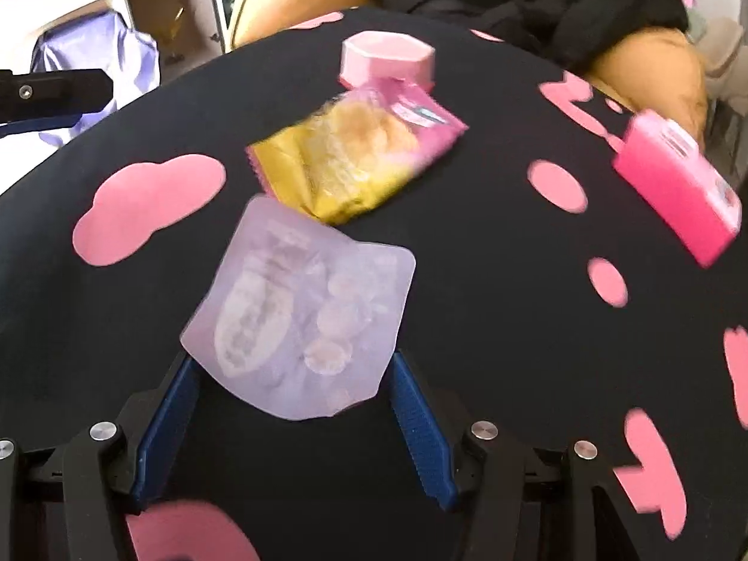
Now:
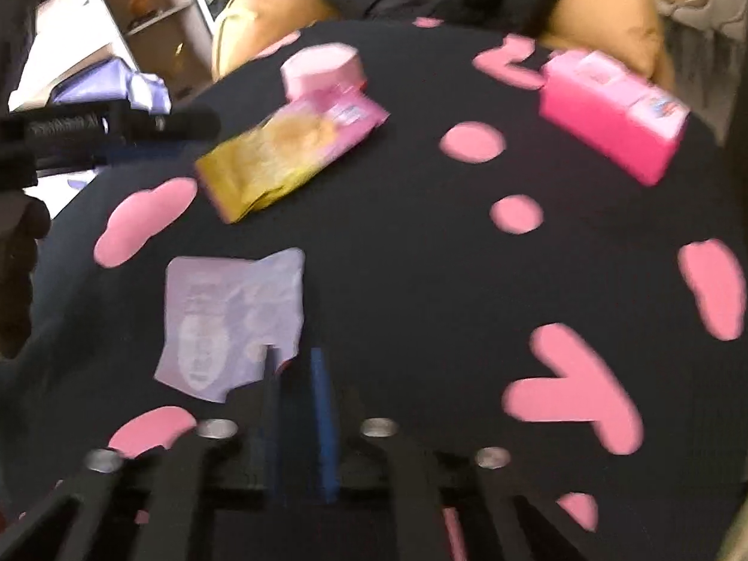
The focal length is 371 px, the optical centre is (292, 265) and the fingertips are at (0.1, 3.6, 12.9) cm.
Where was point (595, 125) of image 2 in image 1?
[666, 194]
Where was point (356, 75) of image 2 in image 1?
[428, 74]
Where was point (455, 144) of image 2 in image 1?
[541, 182]
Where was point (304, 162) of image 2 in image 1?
[381, 169]
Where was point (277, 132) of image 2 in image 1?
[346, 123]
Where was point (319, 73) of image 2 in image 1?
[393, 61]
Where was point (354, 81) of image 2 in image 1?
[423, 80]
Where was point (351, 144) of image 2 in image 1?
[435, 157]
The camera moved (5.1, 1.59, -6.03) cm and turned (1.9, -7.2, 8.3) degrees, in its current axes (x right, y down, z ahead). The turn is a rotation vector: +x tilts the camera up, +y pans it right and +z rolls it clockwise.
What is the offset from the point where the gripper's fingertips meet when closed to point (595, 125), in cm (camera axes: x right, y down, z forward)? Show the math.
Match in image 1: (666, 194)
Lens distortion: too large to triangulate
Estimated depth: about 18.0 cm
Right of the camera: about 21.3 cm
Down from the camera: about -9.8 cm
From the fingertips = (right, down, depth) - fingertips = (21.3, -9.8, 18.0) - (0.1, 3.6, 12.9) = (21.2, -13.4, 5.1) cm
Would closing now pinch that exact spot? no
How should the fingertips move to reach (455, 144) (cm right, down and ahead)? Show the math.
Match in image 1: (541, 182)
Lens distortion: too large to triangulate
Estimated depth: about 22.3 cm
Right of the camera: about 11.0 cm
Down from the camera: about -8.1 cm
From the fingertips = (right, down, depth) - fingertips = (11.0, -8.1, 22.3) - (0.1, 3.6, 12.9) = (10.9, -11.7, 9.4) cm
Would closing now pinch that exact spot? no
